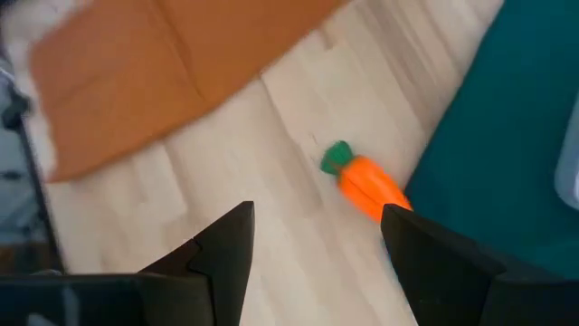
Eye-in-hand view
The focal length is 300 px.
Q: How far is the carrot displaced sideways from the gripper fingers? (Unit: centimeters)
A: 5.1cm to the right
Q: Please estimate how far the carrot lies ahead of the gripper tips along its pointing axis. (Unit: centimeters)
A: 12.0cm
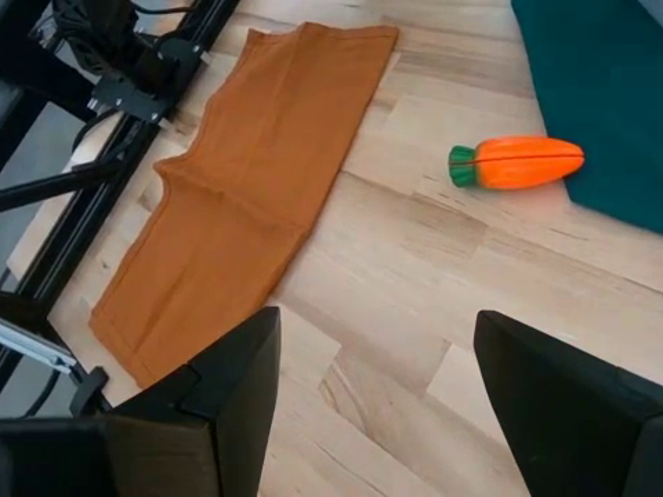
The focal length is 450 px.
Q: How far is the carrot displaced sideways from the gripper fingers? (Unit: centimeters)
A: 12.2cm to the right
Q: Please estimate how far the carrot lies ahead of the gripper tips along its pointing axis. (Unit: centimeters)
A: 22.1cm
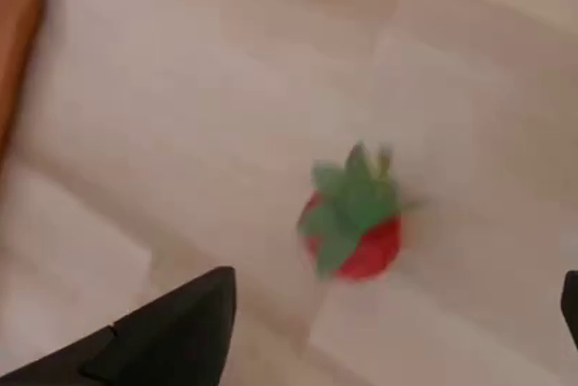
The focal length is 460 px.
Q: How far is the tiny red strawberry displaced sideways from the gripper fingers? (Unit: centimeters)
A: 1.0cm to the left
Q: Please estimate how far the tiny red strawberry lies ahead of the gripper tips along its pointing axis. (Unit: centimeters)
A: 3.4cm
